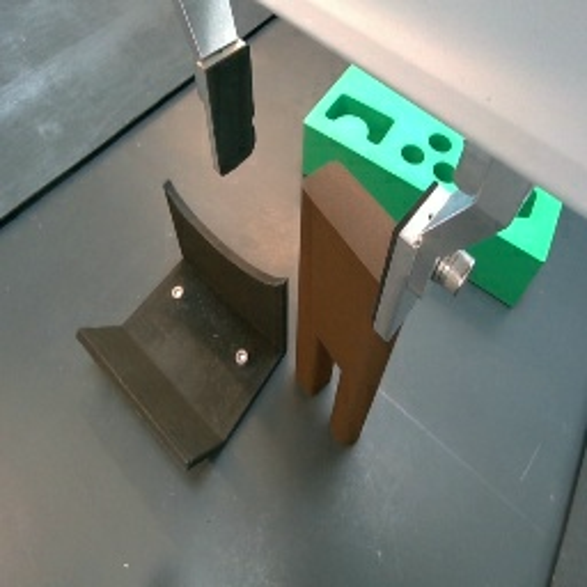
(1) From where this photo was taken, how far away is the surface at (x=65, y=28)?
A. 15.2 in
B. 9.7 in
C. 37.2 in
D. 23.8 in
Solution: A.
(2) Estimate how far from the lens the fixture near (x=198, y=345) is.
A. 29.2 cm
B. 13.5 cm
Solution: A.
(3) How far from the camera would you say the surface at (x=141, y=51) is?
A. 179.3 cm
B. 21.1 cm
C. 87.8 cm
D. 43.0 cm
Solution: D.
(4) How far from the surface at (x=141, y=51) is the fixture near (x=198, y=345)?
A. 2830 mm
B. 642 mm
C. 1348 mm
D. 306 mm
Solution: D.
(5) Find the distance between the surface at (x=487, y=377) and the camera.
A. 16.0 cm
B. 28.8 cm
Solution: B.
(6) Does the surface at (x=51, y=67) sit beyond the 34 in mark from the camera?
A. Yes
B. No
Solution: B.
